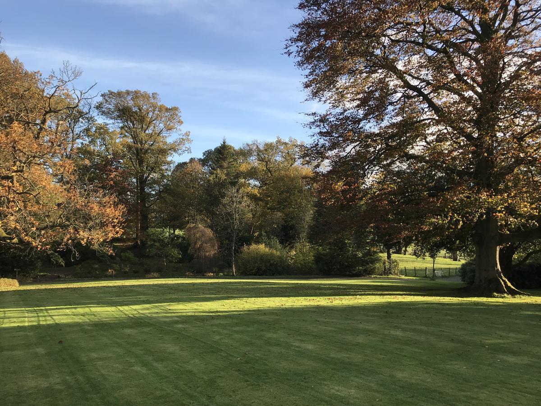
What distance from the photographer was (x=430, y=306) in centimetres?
1218

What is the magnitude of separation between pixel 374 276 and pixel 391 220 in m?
19.2

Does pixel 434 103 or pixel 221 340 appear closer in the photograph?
pixel 221 340

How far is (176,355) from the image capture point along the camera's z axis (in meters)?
5.88

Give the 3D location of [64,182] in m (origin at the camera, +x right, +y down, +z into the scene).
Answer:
(-13.61, -1.39, 24.58)

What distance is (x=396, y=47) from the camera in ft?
51.3

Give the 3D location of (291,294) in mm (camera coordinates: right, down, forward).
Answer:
(890, 3815, 15453)

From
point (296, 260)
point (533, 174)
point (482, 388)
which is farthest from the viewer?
point (296, 260)

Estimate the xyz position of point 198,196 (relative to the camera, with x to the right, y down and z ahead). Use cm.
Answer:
(-857, -77, 4403)

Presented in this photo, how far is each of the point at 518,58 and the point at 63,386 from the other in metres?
16.9

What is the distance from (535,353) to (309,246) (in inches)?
1235

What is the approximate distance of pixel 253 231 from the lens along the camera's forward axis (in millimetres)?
45969

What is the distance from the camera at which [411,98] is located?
15.9m

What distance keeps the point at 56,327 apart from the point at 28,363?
8.59ft

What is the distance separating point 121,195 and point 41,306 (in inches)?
1179

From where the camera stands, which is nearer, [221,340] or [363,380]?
[363,380]

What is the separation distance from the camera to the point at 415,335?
24.5 ft

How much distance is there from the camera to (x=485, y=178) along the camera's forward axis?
47.1 ft

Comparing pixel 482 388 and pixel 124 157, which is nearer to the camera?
pixel 482 388

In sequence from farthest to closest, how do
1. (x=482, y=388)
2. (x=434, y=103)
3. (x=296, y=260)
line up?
(x=296, y=260) > (x=434, y=103) > (x=482, y=388)

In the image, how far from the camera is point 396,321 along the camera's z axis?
9.09 m

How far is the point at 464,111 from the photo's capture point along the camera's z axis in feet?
43.9

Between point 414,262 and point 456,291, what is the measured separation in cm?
4548
